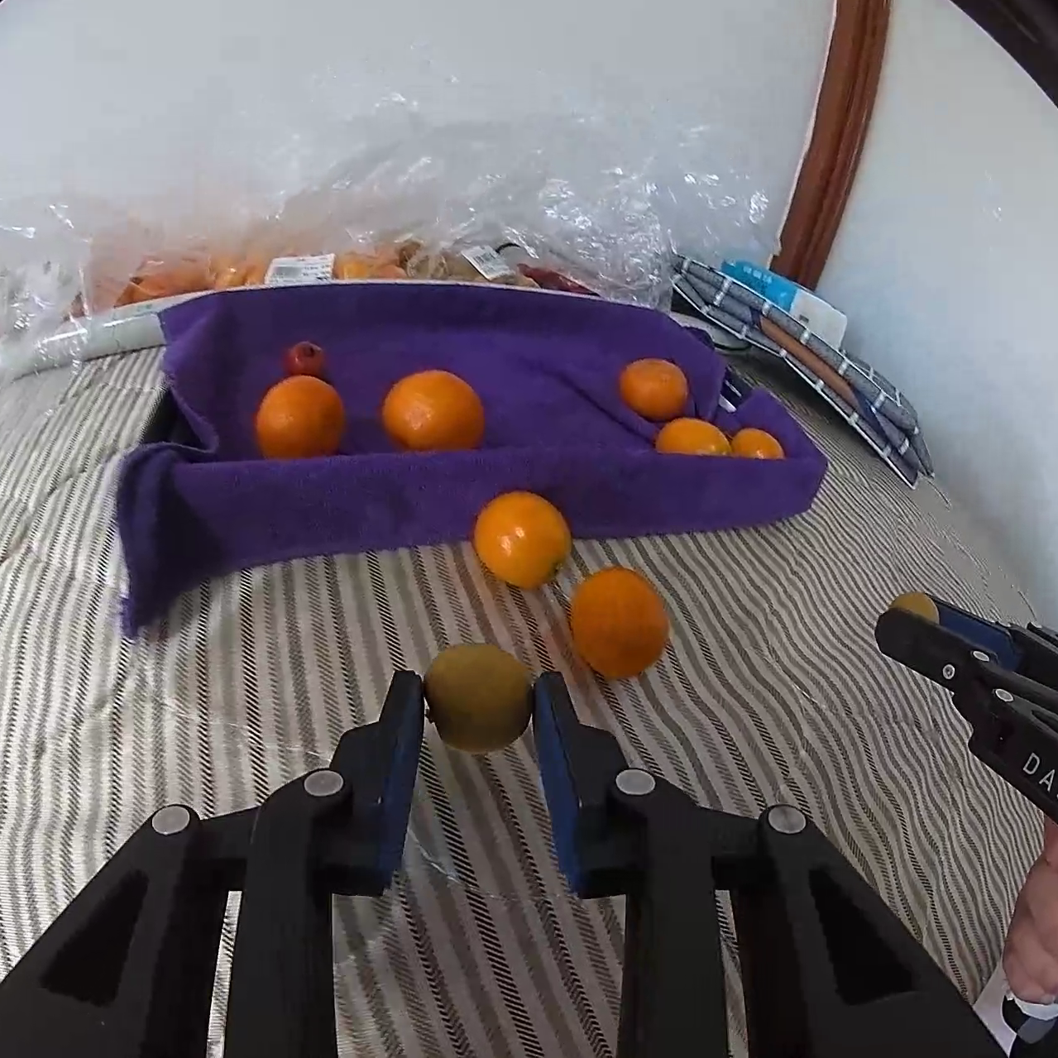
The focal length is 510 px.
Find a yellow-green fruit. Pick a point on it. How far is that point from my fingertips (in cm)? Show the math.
Where the fingertips would meet: pixel (475, 689), depth ≈ 13.1 cm
Yellow-green fruit: pixel (479, 707), depth ≈ 11.2 cm
Ahead = object depth - fingertip depth = 11.2 - 13.1 = -1.9 cm
Right of the fingertips ≈ 0.1 cm
Down from the fingertips ≈ -0.1 cm
Straight-line distance = √(ahead² + right² + down²) = √((-1.9)² + 0.1² + (-0.1)²) = 1.9 cm
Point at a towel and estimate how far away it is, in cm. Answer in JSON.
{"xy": [434, 495], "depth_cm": 17.5}
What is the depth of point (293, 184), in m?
0.334
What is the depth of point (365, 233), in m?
0.365
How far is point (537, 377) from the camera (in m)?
0.290
